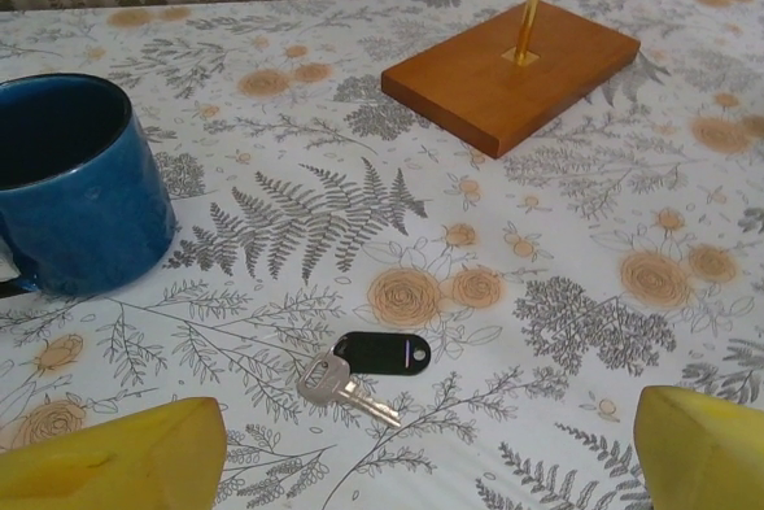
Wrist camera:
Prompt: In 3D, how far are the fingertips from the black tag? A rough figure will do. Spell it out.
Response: sixteen centimetres

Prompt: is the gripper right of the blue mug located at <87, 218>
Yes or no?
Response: yes

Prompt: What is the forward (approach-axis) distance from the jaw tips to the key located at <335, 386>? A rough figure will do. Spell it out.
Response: twelve centimetres

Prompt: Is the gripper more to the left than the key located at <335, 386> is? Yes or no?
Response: no

